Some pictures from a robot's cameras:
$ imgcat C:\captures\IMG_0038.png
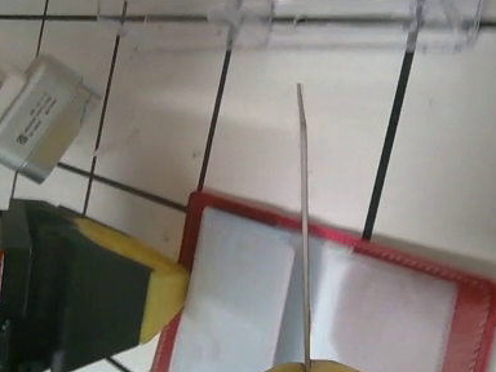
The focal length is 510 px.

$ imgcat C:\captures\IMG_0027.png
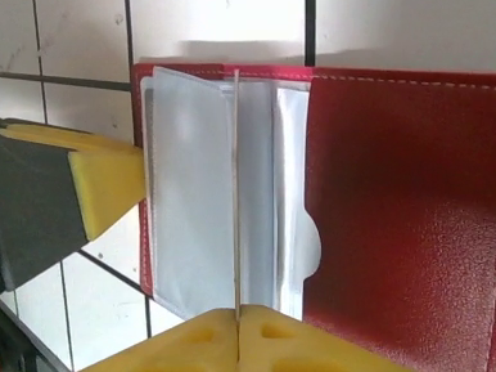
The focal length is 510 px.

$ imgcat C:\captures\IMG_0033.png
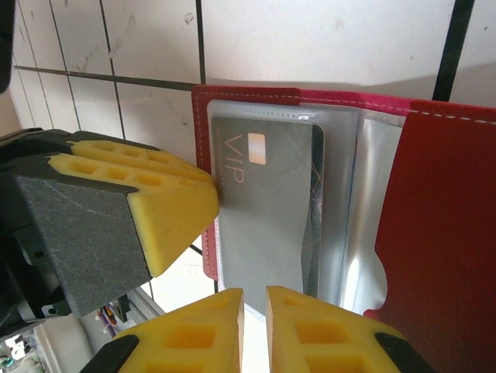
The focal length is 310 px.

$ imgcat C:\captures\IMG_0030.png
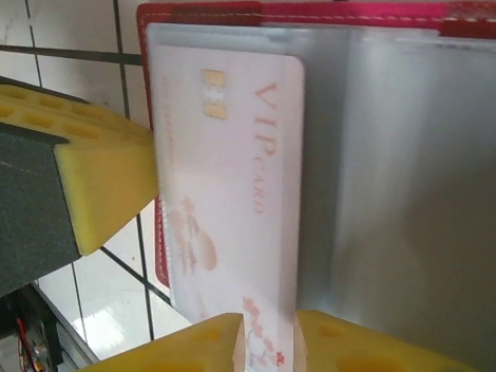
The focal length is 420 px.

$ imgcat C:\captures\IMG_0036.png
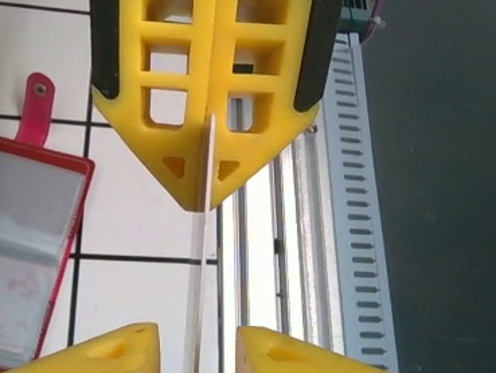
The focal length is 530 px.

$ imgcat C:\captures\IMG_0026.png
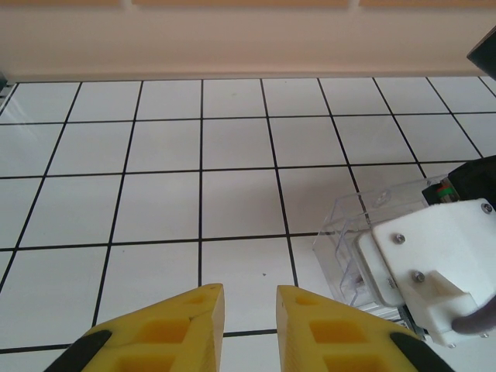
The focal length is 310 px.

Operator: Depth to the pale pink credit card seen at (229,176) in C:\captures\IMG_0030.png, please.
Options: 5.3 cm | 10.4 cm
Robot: 10.4 cm
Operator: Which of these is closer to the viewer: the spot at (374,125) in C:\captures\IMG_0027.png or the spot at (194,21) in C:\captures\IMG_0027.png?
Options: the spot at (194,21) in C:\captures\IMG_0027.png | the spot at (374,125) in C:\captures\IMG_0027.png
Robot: the spot at (374,125) in C:\captures\IMG_0027.png
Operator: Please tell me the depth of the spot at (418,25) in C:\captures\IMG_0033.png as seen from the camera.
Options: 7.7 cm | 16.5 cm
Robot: 7.7 cm
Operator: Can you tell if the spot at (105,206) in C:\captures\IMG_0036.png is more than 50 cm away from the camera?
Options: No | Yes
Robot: No
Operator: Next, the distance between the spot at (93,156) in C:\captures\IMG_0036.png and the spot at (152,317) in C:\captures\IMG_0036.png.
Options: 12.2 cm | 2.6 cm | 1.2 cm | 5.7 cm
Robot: 12.2 cm
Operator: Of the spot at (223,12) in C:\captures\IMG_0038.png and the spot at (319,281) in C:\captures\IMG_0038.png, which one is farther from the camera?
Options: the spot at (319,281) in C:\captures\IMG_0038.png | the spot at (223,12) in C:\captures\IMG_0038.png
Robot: the spot at (223,12) in C:\captures\IMG_0038.png
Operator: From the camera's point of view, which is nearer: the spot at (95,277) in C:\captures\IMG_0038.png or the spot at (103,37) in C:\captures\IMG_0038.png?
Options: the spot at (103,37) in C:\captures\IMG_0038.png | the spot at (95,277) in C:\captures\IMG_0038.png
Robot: the spot at (95,277) in C:\captures\IMG_0038.png
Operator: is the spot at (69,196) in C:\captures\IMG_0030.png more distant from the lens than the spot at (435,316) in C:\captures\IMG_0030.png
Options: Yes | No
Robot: Yes
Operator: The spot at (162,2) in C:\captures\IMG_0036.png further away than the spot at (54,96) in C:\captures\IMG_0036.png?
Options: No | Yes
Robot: No
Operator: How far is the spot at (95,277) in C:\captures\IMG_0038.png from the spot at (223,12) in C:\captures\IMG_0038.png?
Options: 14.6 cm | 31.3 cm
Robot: 14.6 cm
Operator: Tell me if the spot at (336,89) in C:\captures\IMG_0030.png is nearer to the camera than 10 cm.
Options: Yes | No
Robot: Yes
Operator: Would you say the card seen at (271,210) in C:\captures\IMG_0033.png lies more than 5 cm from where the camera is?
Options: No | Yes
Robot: Yes
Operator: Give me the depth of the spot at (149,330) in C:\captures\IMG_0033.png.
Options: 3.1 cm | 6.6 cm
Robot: 6.6 cm
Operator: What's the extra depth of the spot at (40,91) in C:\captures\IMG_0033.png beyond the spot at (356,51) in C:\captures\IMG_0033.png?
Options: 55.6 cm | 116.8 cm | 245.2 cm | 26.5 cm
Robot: 26.5 cm
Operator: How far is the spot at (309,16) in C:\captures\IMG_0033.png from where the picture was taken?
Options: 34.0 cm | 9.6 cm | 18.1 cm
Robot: 9.6 cm
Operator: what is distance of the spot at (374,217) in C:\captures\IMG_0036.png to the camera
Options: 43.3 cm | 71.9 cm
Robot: 43.3 cm
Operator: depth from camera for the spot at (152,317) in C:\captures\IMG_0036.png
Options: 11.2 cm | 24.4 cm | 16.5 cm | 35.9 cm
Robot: 35.9 cm
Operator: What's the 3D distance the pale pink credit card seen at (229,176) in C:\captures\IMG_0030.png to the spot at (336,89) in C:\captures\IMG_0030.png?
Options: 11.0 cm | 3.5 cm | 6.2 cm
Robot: 3.5 cm
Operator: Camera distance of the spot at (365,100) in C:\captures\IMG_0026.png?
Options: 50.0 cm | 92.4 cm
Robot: 50.0 cm
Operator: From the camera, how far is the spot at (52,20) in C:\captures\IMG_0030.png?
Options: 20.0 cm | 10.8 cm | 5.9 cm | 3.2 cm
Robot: 20.0 cm
